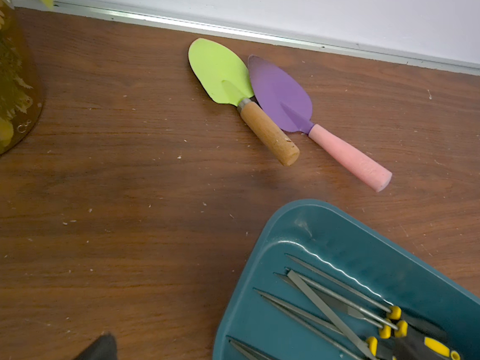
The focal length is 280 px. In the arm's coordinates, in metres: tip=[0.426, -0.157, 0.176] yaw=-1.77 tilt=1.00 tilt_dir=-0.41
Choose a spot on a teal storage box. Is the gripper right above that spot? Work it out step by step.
Teal storage box: at (308, 230)
Spot straight below the gripper: (190, 343)
Offset right in the picture ≈ 0.096 m
Offset up in the picture ≈ 0.087 m
Picture right, in the arm's axes = (cos(yaw), sin(yaw)) = (cos(-1.77), sin(-1.77)) = (-0.198, -0.980)
Picture up, in the arm's axes = (-sin(yaw), cos(yaw)) = (0.980, -0.198)
Move = offset right * picture right + offset up * picture up = 0.096 * (-0.198, -0.980) + 0.087 * (0.980, -0.198) = (0.066, -0.111) m
Target = tip + move = (0.426, -0.157) + (0.066, -0.111) = (0.492, -0.268) m
Length of the move = sqrt(0.066^2 + (-0.111)^2) = 0.129 m
Lined up (within 0.02 m)? 0.129 >= 0.02, so no
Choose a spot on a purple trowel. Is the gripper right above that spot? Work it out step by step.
Purple trowel: at (286, 102)
Spot straight below the gripper: (190, 343)
Offset right in the picture ≈ 0.091 m
Offset up in the picture ≈ 0.247 m
Picture right, in the arm's axes = (cos(yaw), sin(yaw)) = (cos(-1.77), sin(-1.77)) = (-0.198, -0.980)
Picture up, in the arm's axes = (-sin(yaw), cos(yaw)) = (0.980, -0.198)
Move = offset right * picture right + offset up * picture up = 0.091 * (-0.198, -0.980) + 0.247 * (0.980, -0.198) = (0.224, -0.138) m
Target = tip + move = (0.426, -0.157) + (0.224, -0.138) = (0.650, -0.295) m
Length of the move = sqrt(0.224^2 + (-0.138)^2) = 0.263 m
Lined up (within 0.02 m)? 0.263 >= 0.02, so no
